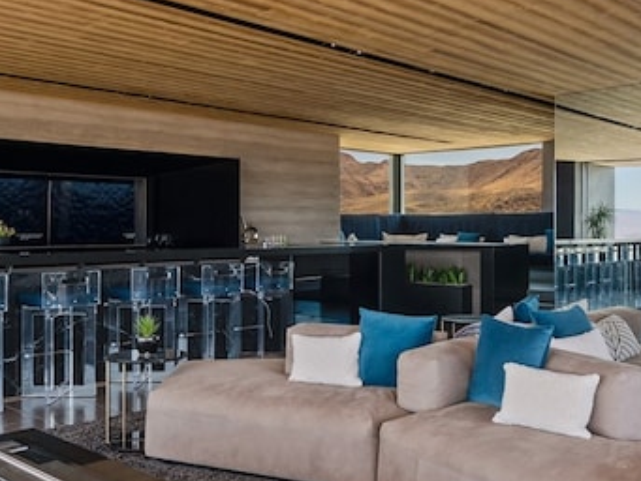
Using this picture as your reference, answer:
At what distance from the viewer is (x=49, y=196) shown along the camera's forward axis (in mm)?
9158

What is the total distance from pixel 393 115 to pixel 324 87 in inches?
85.5

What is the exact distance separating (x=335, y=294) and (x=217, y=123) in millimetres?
2779

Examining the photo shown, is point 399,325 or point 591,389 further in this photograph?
point 399,325

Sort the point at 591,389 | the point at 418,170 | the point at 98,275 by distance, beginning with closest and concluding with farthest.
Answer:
the point at 591,389 < the point at 98,275 < the point at 418,170

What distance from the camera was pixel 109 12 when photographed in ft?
16.9

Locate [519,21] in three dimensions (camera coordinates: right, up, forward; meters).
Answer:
(1.42, 1.56, 5.54)

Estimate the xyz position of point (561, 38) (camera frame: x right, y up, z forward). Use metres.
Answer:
(1.86, 1.56, 6.03)

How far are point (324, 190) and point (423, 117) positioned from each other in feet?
7.29

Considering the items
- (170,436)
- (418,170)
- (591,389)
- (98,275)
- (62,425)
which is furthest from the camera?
(418,170)

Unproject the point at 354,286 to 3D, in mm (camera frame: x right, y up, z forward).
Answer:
(421, -573, 9725)

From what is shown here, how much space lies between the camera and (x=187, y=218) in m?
10.2

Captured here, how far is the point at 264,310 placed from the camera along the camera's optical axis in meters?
8.33

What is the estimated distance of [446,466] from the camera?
3373 mm

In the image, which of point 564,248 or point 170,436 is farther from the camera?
point 564,248

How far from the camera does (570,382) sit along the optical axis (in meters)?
3.49

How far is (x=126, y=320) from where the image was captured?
7.20 metres

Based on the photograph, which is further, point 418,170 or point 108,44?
point 418,170

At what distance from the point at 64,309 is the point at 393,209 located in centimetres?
1027

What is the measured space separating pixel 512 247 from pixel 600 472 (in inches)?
308

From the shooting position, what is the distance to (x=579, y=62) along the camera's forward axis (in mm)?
6938

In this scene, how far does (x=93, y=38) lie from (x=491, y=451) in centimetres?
427

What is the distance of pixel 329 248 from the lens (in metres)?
9.07
